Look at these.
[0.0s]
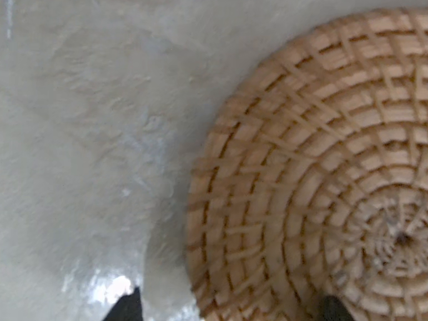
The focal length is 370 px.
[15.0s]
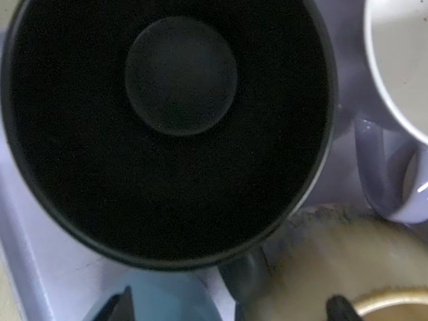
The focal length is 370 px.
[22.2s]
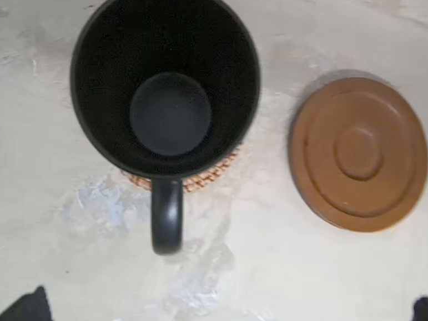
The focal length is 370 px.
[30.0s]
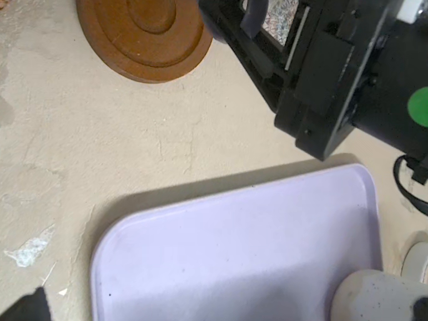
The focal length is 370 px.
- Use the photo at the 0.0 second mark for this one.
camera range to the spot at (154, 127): 98 millimetres
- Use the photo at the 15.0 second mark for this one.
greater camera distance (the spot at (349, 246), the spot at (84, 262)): The spot at (84, 262)
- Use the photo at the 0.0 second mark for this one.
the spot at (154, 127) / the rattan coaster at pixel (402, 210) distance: 66 millimetres
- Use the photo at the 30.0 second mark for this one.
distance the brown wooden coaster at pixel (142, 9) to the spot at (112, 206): 138 millimetres
